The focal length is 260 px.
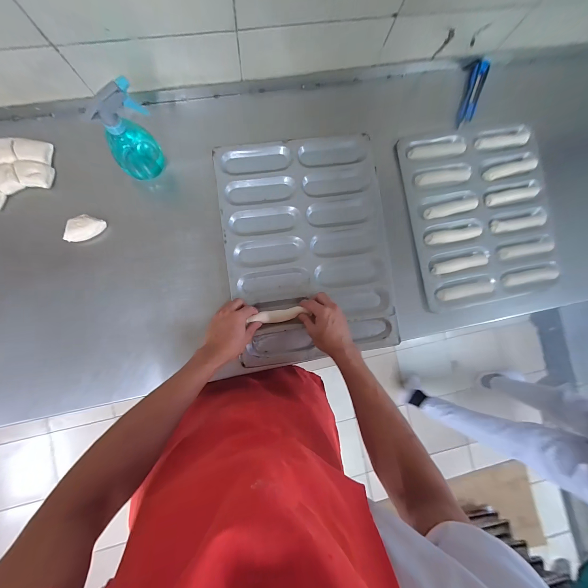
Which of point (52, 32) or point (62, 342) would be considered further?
point (62, 342)

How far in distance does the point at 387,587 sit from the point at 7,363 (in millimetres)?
729

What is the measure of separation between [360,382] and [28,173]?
743 mm

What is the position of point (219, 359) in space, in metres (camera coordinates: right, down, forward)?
(-0.128, 0.113, 0.454)

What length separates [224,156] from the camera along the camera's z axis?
561 millimetres

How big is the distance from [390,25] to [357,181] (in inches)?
11.00

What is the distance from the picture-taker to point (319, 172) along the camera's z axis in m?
0.577

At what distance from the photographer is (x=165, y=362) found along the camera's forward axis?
546 millimetres

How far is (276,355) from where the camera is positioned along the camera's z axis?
0.576 meters

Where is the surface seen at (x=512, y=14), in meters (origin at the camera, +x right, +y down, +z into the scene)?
(0.445, -0.569, 0.537)

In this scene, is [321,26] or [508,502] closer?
[321,26]

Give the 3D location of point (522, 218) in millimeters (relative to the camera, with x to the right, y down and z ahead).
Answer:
(544, -180, 628)

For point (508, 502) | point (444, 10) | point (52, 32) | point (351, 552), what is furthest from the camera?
point (508, 502)

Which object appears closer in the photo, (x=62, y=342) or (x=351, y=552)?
(x=351, y=552)

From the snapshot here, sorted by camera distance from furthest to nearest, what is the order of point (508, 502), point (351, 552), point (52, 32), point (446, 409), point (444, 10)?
point (508, 502) → point (446, 409) → point (444, 10) → point (52, 32) → point (351, 552)

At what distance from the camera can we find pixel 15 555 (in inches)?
9.08

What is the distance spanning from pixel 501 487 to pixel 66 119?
2307mm

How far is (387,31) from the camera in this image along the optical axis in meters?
0.514

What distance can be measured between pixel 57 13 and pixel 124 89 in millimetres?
166

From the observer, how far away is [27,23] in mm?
388

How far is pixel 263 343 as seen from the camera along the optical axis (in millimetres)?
566

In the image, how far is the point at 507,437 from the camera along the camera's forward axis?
1.006 m

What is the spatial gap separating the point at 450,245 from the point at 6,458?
1.900 metres
